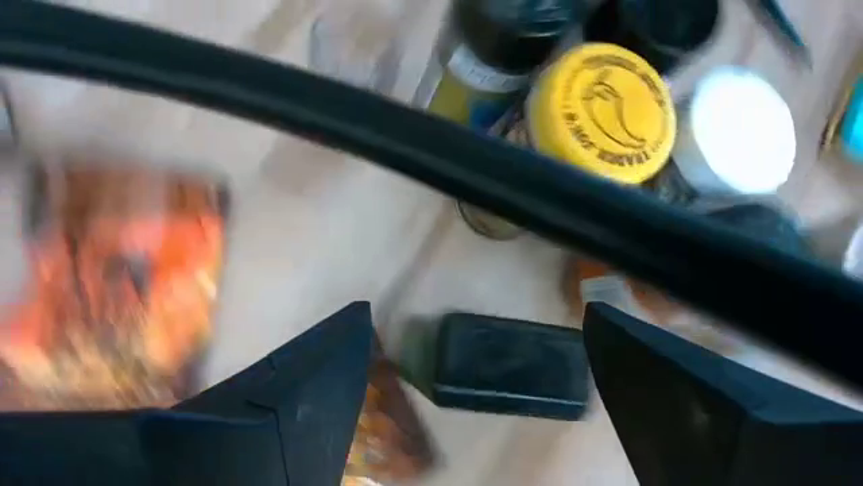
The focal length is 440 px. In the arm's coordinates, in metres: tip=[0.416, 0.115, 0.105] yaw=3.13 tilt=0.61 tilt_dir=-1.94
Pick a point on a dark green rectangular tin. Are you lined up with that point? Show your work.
Dark green rectangular tin: at (513, 358)
Spot straight below the gripper: (445, 323)
Error right in the image ≈ 0.023 m
Error up in the image ≈ -0.012 m
Image right, in the arm's axes = (cos(yaw), sin(yaw)) = (cos(3.13), sin(3.13)) = (-1.000, 0.012)
Image up, in the arm's axes = (-sin(yaw), cos(yaw)) = (-0.012, -1.000)
Move = error right * image right + error up * image up = 0.023 * (-1.000, 0.012) + (-0.012) * (-0.012, -1.000) = (-0.023, 0.012) m
New position = tip + move = (0.416, 0.115) + (-0.023, 0.012) = (0.393, 0.127) m
Distance to move = sqrt((-0.023)^2 + 0.012^2) = 0.026 m
Lined up (within 0.02 m)? 0.026 >= 0.02, so no
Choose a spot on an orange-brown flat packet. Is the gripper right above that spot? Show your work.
Orange-brown flat packet: at (116, 276)
Spot straight below the gripper: (445, 323)
Error right in the image ≈ -0.125 m
Error up in the image ≈ 0.020 m
Image right, in the arm's axes = (cos(yaw), sin(yaw)) = (cos(3.13), sin(3.13)) = (-1.000, 0.012)
Image up, in the arm's axes = (-sin(yaw), cos(yaw)) = (-0.012, -1.000)
Move = error right * image right + error up * image up = -0.125 * (-1.000, 0.012) + 0.020 * (-0.012, -1.000) = (0.125, -0.022) m
New position = tip + move = (0.416, 0.115) + (0.125, -0.022) = (0.541, 0.093) m
Distance to move = sqrt(0.125^2 + (-0.022)^2) = 0.127 m
Lined up (within 0.02 m)? 0.127 >= 0.02, so no
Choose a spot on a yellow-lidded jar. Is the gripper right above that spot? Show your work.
Yellow-lidded jar: at (619, 111)
Spot straight below the gripper: (445, 323)
Error right in the image ≈ 0.048 m
Error up in the image ≈ 0.066 m
Image right, in the arm's axes = (cos(yaw), sin(yaw)) = (cos(3.13), sin(3.13)) = (-1.000, 0.012)
Image up, in the arm's axes = (-sin(yaw), cos(yaw)) = (-0.012, -1.000)
Move = error right * image right + error up * image up = 0.048 * (-1.000, 0.012) + 0.066 * (-0.012, -1.000) = (-0.049, -0.065) m
New position = tip + move = (0.416, 0.115) + (-0.049, -0.065) = (0.367, 0.050) m
Distance to move = sqrt((-0.049)^2 + (-0.065)^2) = 0.081 m
Lined up (within 0.02 m)? 0.081 >= 0.02, so no
